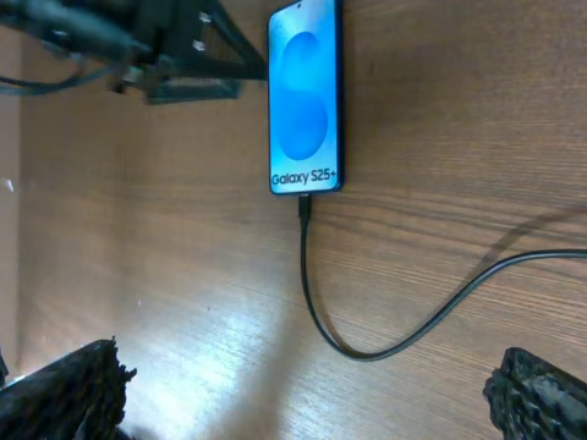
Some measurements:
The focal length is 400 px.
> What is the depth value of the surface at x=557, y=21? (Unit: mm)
214 millimetres
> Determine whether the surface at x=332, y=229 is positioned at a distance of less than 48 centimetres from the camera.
yes
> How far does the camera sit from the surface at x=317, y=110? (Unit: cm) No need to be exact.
31 centimetres
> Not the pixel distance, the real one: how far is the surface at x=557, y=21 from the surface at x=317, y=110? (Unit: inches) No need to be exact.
6 inches
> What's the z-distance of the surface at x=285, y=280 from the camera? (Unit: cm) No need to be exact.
35 centimetres
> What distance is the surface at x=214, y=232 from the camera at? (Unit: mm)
413 millimetres
